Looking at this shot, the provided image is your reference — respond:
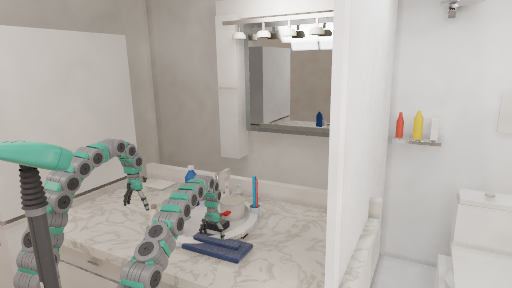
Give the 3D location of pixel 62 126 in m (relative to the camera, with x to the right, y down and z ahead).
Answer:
(-1.311, -0.119, 2.271)

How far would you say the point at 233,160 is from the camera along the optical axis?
159.88 inches

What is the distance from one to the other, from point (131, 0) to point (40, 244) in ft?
11.961

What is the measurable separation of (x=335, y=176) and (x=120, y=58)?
208.1 centimetres

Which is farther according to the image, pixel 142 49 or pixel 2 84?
pixel 142 49

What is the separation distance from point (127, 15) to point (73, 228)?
2776 mm

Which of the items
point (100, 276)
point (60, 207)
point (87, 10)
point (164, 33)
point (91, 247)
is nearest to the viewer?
point (60, 207)

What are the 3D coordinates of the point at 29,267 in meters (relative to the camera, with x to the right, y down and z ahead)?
(-0.830, 0.453, 1.229)

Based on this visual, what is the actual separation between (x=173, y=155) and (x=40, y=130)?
2378 mm

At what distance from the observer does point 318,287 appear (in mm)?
1489

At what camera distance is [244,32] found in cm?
353.2

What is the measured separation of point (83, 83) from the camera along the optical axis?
93.66 inches

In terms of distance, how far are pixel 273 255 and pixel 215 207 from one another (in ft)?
1.289

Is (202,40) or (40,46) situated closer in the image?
(40,46)

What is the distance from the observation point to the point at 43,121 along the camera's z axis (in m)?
2.156

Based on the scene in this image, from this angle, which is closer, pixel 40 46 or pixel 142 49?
pixel 40 46

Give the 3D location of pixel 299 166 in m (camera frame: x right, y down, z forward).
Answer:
(0.476, 0.246, 3.672)

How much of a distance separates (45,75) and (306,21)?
7.353ft

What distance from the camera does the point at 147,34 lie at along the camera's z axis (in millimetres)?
4228

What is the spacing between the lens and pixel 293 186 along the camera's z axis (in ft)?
7.797

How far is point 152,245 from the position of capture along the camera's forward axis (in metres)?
1.216

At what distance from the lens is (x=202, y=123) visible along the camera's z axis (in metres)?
4.156

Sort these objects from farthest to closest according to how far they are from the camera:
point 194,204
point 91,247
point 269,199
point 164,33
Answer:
point 164,33 > point 269,199 > point 91,247 > point 194,204
